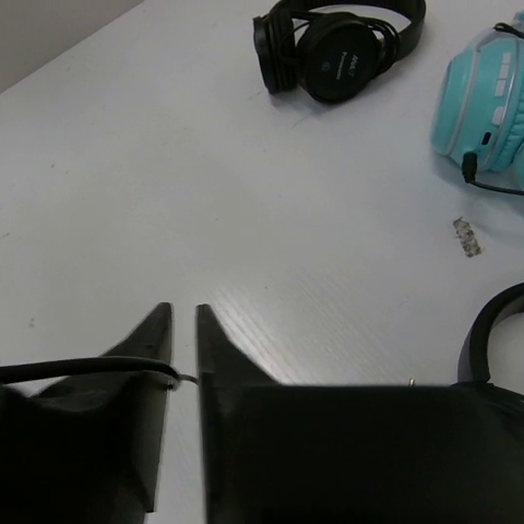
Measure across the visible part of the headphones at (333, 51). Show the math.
Physical span ≈ 13.8 cm
Opposite edges: (257, 51), (411, 51)
Apparent span = 411 - 257 = 154 px
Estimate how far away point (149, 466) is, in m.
0.09
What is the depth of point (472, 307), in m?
0.26
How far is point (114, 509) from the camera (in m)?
0.07
